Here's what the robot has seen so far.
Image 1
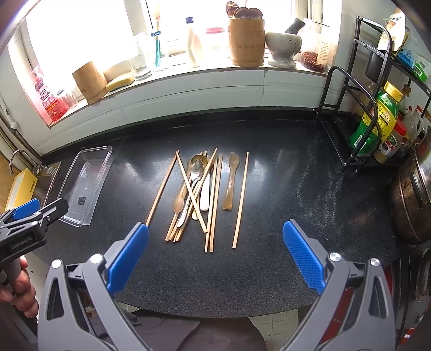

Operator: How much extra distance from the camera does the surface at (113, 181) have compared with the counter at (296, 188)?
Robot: 2.6 inches.
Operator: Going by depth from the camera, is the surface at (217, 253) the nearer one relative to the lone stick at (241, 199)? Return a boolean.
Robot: True
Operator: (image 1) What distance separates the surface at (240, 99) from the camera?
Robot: 17.4 inches.
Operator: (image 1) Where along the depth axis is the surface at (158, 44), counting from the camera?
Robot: 12.4 inches.
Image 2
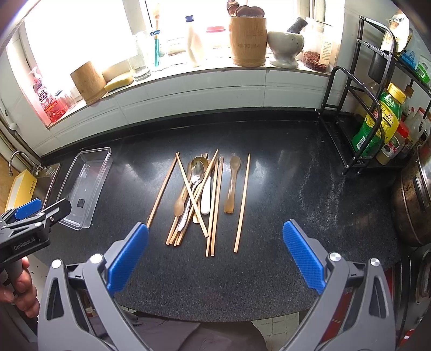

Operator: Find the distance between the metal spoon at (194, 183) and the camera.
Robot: 14.3 inches.
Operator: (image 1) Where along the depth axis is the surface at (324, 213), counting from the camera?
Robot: 12.2 inches.
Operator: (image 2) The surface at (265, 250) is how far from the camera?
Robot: 11.4 inches.
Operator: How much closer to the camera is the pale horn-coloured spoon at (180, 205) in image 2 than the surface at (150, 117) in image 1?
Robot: 5.8 inches.
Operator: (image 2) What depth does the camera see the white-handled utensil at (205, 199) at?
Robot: 13.7 inches.
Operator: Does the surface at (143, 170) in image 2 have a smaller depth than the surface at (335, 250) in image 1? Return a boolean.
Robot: False
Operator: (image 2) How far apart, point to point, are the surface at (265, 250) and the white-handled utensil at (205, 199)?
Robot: 6.4 inches.
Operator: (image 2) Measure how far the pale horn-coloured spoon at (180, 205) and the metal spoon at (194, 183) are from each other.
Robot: 2.3 inches.
